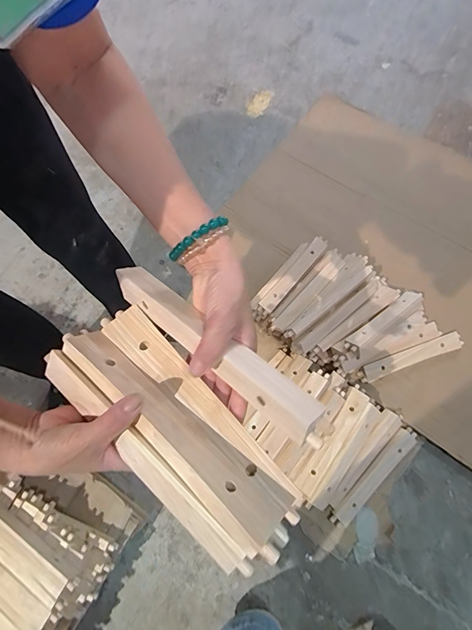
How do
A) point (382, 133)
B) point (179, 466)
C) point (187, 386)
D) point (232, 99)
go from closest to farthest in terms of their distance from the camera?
point (179, 466)
point (187, 386)
point (382, 133)
point (232, 99)

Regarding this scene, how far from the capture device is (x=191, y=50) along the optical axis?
1335 millimetres

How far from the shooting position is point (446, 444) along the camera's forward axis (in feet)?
2.672

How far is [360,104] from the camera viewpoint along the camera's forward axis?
3.934 ft

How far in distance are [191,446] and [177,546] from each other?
2.116 ft

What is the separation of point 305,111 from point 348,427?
101.2cm

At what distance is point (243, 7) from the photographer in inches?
55.72

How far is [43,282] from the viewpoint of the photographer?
105.9cm

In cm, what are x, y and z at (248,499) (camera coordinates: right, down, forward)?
(1.0, 14.9, 28.9)

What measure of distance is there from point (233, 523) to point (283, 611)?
0.664m

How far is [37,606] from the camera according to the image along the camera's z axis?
60.1cm

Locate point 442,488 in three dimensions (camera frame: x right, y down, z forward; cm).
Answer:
(45.8, 38.4, 79.4)

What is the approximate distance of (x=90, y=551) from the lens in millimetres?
680

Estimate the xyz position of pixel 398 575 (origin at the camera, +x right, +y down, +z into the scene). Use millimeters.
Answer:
(341, 547, 751)

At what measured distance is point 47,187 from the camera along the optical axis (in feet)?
1.632

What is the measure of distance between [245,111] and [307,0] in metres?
0.632

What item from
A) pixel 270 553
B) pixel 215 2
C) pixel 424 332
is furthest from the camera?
pixel 215 2

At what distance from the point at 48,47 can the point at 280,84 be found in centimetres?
120.2

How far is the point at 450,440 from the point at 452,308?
327 mm

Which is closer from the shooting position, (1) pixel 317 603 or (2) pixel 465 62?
(1) pixel 317 603

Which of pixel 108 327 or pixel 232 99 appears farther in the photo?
pixel 232 99

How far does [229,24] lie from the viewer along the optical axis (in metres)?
1.384
